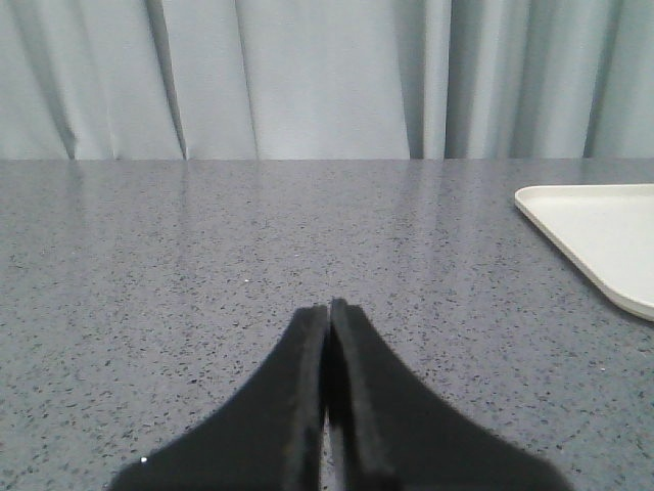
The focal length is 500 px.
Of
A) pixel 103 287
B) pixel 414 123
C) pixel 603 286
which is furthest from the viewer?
pixel 414 123

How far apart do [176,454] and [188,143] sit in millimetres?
575

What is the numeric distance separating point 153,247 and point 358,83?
31.7 cm

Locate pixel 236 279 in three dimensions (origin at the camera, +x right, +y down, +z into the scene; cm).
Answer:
(-5.9, 3.7, 32.5)

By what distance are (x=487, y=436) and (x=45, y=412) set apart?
211mm

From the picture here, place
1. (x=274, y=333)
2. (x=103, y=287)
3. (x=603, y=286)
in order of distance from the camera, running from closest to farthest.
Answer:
(x=274, y=333)
(x=603, y=286)
(x=103, y=287)

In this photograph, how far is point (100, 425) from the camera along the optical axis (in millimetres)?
208

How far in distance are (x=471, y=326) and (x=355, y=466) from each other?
0.215 meters

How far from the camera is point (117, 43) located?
549mm

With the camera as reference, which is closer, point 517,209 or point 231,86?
point 517,209

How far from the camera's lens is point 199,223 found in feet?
1.368

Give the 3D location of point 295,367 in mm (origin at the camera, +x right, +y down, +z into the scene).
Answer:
(-6, 25, 88)

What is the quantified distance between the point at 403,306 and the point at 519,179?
30.0 centimetres

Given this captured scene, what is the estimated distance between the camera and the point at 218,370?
0.785 ft

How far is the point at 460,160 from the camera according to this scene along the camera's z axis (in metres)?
0.608

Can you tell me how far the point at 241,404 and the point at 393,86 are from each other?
54.8cm

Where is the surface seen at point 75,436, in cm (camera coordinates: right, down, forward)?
(-10.1, 8.5, 20.2)

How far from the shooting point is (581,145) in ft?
2.051

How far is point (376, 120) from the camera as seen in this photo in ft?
1.957

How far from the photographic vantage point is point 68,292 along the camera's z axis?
0.311m

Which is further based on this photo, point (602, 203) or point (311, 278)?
point (602, 203)

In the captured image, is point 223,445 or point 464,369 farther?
point 464,369

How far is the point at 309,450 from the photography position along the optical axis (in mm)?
70
